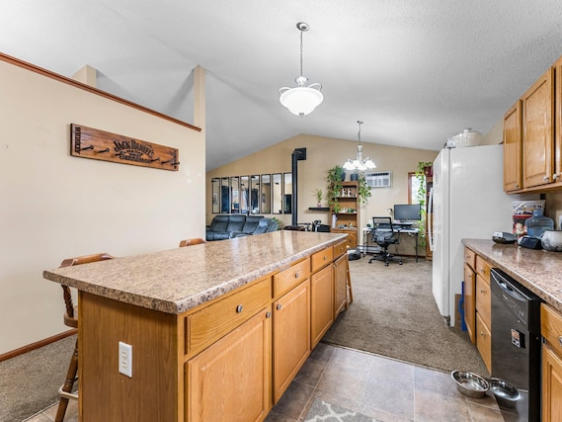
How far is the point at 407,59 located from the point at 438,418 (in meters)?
2.66

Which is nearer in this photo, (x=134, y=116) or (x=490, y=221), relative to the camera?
(x=490, y=221)

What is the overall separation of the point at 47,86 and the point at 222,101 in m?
2.76

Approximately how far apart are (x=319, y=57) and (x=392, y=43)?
0.78 metres

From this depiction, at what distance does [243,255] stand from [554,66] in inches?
86.3

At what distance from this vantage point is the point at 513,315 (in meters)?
1.25

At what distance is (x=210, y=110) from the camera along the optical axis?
518cm

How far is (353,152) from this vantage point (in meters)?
6.79

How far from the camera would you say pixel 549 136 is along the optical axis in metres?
1.65

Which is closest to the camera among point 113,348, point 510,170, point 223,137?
point 113,348

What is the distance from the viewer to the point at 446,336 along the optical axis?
2.41m

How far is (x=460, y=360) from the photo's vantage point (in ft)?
6.70

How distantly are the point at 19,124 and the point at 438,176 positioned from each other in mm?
3822

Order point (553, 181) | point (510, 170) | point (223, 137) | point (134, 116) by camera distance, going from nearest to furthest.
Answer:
point (553, 181)
point (510, 170)
point (134, 116)
point (223, 137)

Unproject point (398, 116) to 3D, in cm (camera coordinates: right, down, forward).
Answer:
(175, -141, 399)

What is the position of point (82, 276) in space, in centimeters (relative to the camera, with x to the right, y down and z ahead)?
(-82, 27, 115)

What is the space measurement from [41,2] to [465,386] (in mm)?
4545

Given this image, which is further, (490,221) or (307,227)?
(307,227)

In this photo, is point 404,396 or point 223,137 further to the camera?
point 223,137

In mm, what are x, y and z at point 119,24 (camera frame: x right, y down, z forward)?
(-1693, -1956, 2911)

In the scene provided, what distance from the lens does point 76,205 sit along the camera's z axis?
2.64 meters

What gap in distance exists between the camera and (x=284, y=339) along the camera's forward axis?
1.55 meters

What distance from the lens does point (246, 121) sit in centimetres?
582
